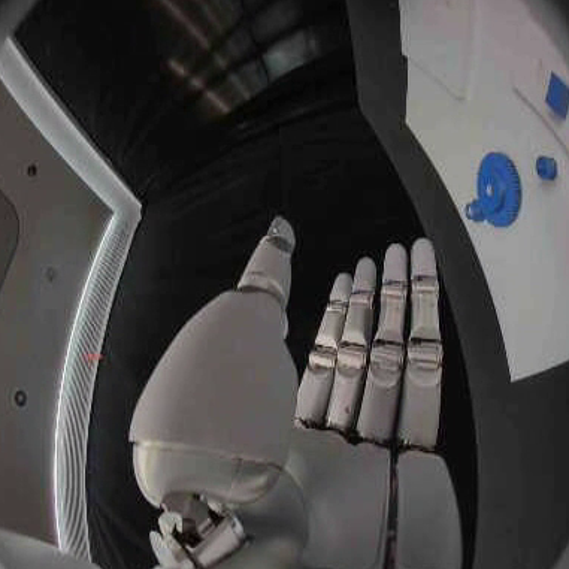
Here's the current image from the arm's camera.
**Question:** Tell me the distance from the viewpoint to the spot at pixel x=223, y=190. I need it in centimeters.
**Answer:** Approximately 114 cm.

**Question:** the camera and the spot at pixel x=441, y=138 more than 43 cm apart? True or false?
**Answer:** False.

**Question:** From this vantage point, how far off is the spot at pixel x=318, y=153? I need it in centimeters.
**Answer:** Approximately 97 cm.

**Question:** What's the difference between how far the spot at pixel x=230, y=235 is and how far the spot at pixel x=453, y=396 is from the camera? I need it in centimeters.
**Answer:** Approximately 58 cm.

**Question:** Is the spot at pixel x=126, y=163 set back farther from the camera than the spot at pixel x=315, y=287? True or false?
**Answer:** True.

